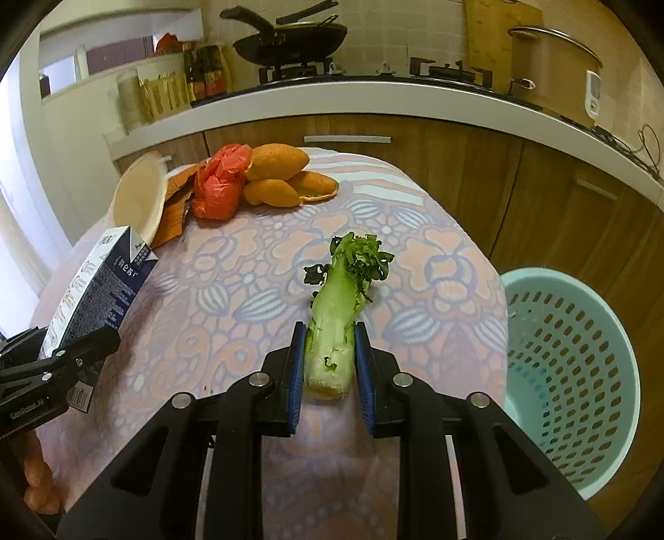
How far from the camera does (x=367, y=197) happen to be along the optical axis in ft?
0.781

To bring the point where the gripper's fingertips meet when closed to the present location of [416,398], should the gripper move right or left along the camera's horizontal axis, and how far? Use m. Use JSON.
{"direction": "right", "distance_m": 0.025}

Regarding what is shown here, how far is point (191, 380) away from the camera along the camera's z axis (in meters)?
0.131

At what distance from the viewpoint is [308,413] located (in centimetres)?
11.5

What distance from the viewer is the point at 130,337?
0.505ft

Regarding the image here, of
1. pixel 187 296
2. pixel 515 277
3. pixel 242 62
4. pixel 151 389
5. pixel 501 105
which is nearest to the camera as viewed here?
pixel 151 389

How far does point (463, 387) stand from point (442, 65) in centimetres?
70.3

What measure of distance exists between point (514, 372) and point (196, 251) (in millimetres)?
493

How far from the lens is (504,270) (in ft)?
1.560

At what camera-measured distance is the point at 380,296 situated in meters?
0.164

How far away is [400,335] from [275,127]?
0.406 m

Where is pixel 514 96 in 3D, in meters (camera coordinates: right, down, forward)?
(0.442, -0.420, 0.386)

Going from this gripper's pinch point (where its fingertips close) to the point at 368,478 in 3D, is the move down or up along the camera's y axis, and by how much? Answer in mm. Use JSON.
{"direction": "down", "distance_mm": 60}

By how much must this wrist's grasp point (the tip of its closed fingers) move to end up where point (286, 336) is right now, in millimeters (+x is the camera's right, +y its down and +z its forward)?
(-28, 3, 20)

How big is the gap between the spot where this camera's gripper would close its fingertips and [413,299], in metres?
0.064

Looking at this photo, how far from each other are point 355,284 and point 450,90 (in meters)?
0.342

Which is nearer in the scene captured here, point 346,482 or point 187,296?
point 346,482

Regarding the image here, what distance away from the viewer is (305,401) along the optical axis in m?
0.120

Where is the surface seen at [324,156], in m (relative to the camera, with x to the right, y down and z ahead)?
(-0.010, -0.156, 0.328)

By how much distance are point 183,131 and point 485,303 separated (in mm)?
585

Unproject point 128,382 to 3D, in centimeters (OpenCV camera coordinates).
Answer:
(-14.6, 8.0, 12.7)

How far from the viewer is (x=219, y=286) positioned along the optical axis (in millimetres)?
184

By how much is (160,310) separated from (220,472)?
17.2 cm

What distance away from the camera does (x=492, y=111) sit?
0.269m

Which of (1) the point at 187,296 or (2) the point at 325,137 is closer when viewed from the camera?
(1) the point at 187,296

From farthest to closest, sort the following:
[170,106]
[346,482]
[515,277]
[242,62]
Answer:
[242,62] > [170,106] > [515,277] > [346,482]

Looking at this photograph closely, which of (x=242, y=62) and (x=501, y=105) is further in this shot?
(x=242, y=62)
